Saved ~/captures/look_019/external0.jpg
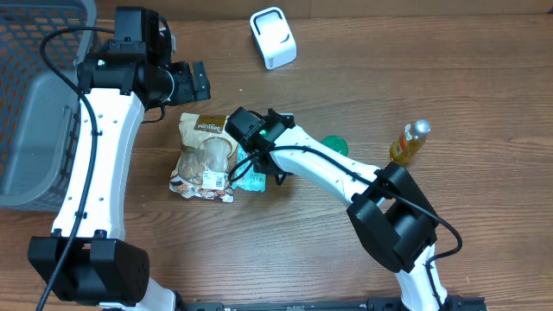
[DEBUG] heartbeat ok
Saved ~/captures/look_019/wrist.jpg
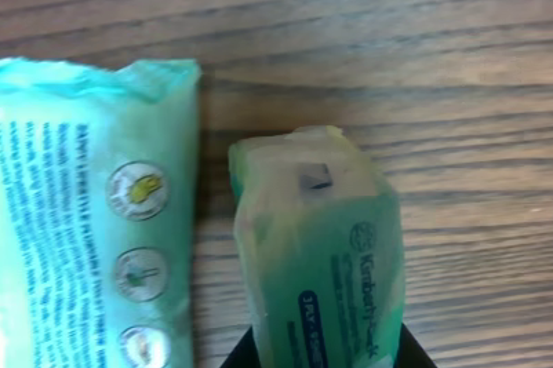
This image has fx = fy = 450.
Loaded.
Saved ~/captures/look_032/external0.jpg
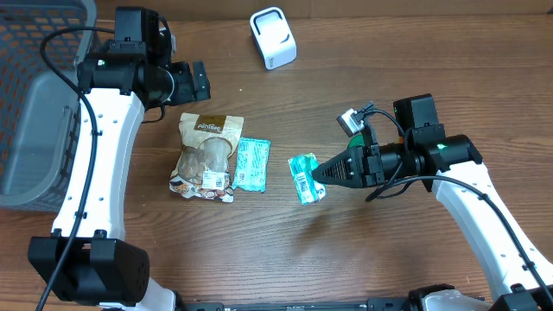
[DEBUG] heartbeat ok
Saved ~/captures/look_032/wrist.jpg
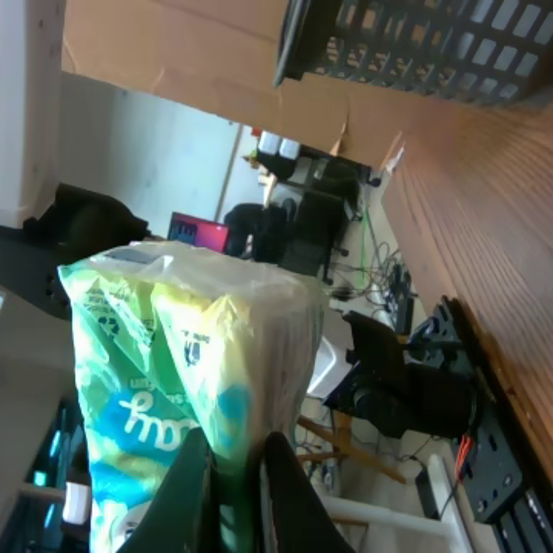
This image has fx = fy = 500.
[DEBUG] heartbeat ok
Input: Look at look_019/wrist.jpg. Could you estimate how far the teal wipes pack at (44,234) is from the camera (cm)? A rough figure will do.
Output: about 10 cm
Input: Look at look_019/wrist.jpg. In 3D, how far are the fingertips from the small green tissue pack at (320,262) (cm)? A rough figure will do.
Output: about 3 cm
